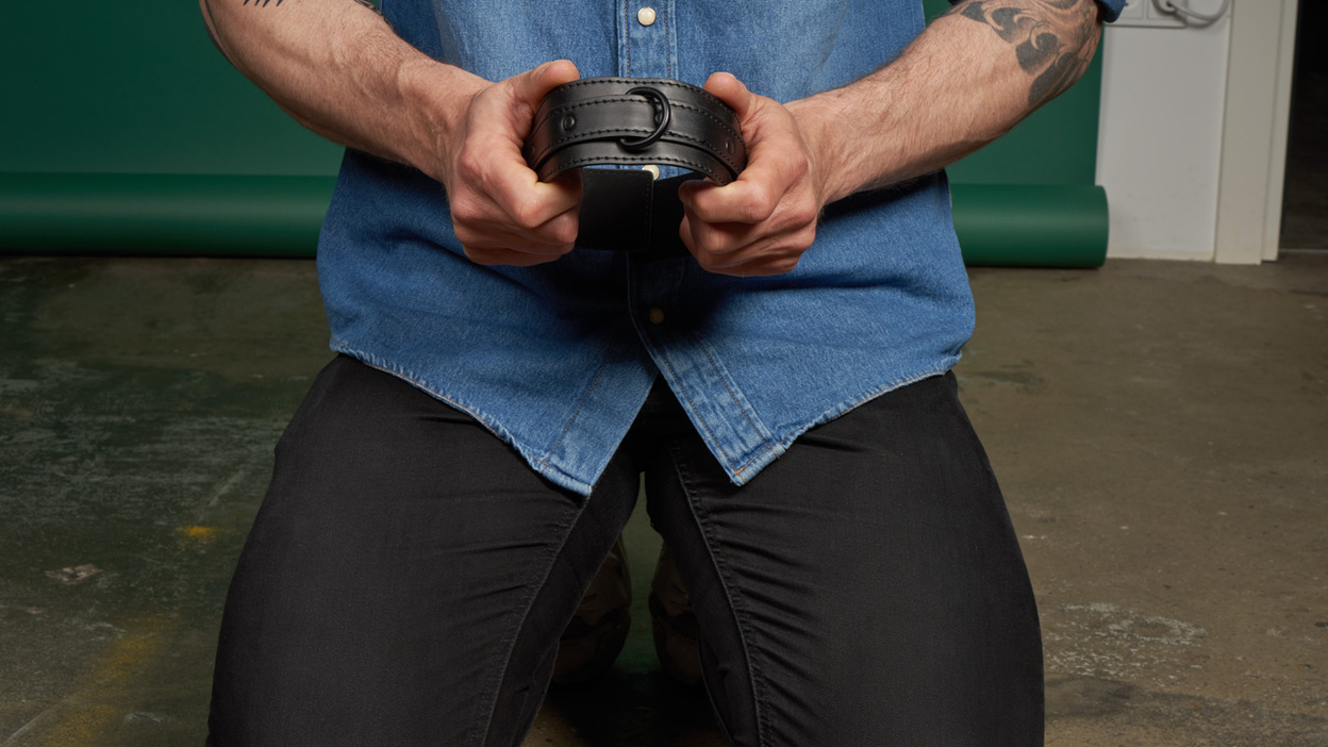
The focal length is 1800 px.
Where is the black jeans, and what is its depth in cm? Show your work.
Pixel: (513, 558)
Endpoints: (241, 577), (1031, 591)
Apparent size = √((1031 - 241)² + (591 - 577)²) = 790 px
Actual size ≈ 52.0 cm
Depth = focal length · actual size / apparent size = 1800 · 52.0 / 790 = 118.5 cm
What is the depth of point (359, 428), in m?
1.23
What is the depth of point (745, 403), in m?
1.21
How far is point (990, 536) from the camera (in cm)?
121.1
